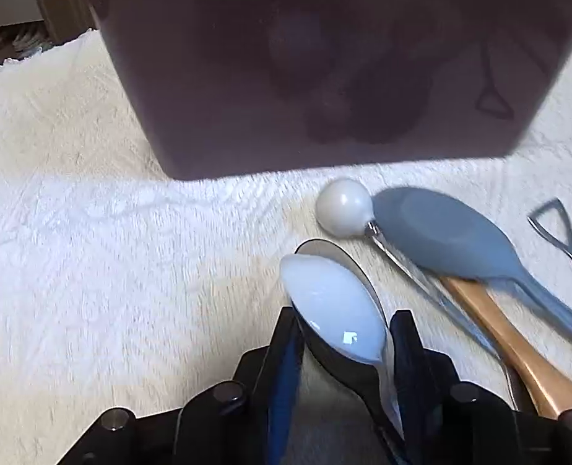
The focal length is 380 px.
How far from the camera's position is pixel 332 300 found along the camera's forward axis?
103mm

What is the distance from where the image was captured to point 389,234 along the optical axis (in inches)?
5.39

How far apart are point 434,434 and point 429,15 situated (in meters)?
0.115

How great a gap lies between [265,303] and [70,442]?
9.7 centimetres

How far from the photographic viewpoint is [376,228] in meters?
0.140

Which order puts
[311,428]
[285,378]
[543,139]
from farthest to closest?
[543,139]
[311,428]
[285,378]

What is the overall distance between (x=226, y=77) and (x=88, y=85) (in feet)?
0.478

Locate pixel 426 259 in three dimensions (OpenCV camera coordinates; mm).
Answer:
(50, 10, 129)

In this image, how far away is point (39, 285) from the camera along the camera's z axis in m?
0.144

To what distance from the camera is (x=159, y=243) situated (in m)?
0.151

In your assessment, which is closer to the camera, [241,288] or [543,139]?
[241,288]

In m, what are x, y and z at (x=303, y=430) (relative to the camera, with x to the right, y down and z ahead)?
(0.004, 0.065, 0.114)

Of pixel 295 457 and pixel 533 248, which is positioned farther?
pixel 533 248

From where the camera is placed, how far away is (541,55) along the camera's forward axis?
106 mm

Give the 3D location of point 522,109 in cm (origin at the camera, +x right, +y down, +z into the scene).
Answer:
(9.9, -5.3, 13.3)

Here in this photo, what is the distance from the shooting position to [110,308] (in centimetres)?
13.8

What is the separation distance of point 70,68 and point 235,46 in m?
0.188

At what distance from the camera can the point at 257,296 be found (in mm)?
138

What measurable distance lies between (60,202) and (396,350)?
0.163m

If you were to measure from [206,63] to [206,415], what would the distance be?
0.334 feet

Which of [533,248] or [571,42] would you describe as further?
[533,248]

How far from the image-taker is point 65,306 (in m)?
0.139

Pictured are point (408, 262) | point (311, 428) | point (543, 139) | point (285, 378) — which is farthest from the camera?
point (543, 139)
